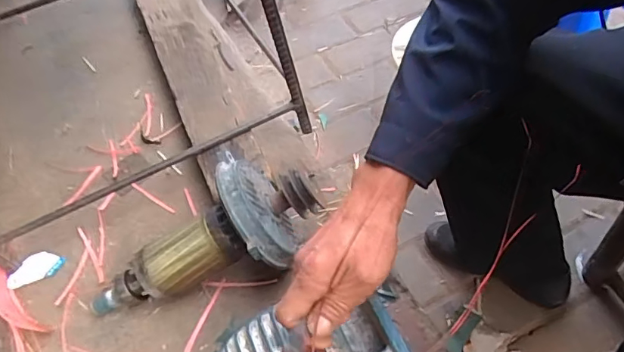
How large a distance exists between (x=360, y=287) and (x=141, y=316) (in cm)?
46.1

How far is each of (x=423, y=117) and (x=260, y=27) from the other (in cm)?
113.2

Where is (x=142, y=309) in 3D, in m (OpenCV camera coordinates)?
(-0.243, 0.194, 0.717)

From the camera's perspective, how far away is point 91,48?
1151 millimetres

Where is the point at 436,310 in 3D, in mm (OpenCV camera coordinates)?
(224, 241, 829)

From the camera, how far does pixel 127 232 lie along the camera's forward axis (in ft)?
2.66

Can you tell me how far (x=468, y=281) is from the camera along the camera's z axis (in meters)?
0.84

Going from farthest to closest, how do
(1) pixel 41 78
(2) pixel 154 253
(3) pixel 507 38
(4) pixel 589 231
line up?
(1) pixel 41 78, (4) pixel 589 231, (2) pixel 154 253, (3) pixel 507 38

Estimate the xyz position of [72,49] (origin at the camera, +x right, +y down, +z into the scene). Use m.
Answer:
(-0.530, -0.278, 1.174)

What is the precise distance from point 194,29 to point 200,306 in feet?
1.91

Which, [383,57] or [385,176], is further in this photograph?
[383,57]

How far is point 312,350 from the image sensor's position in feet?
1.26

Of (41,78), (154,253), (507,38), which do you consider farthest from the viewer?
(41,78)

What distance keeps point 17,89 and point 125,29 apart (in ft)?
0.89

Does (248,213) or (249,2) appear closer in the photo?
(248,213)

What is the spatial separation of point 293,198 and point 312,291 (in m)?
0.27

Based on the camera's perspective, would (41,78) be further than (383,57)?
No

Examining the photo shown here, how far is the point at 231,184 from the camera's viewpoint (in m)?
0.61

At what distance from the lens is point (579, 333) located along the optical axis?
75.2cm

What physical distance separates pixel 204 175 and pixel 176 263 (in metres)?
0.17

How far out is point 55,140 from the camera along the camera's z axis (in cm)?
99.5

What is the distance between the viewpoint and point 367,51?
1301 mm

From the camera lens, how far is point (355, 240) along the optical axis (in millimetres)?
365
